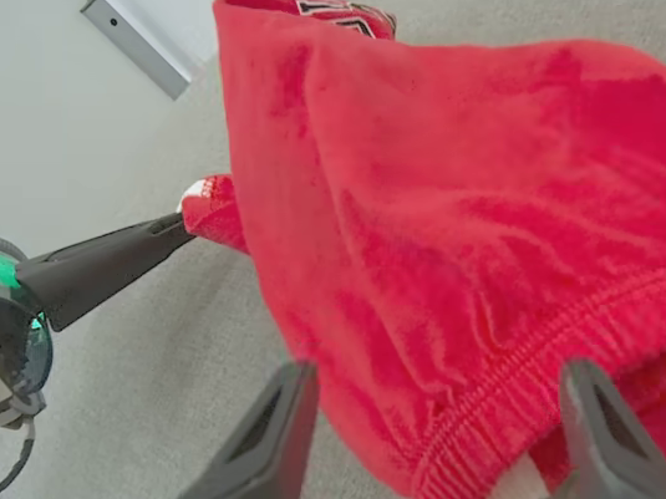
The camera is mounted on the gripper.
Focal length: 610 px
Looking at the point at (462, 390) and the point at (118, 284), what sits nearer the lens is the point at (462, 390).
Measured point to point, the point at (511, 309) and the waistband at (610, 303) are 21 mm apart.
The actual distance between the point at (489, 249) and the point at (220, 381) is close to 163 mm.
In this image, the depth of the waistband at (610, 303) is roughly 116 mm.
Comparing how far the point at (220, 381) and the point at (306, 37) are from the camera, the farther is the point at (220, 381).
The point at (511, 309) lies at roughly 126 mm from the camera.
